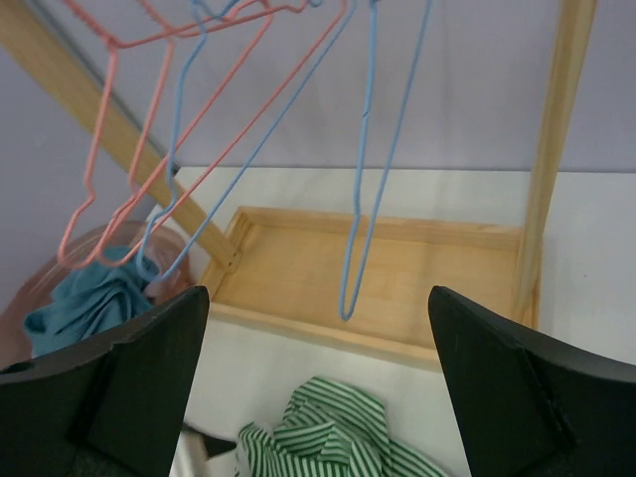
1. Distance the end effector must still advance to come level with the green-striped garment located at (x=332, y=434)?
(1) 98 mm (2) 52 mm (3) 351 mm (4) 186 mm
2
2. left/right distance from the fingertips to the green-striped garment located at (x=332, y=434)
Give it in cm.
1.6 cm to the right
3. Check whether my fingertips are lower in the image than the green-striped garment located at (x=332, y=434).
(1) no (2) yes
1
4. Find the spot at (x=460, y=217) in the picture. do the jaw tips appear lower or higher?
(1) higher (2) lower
2
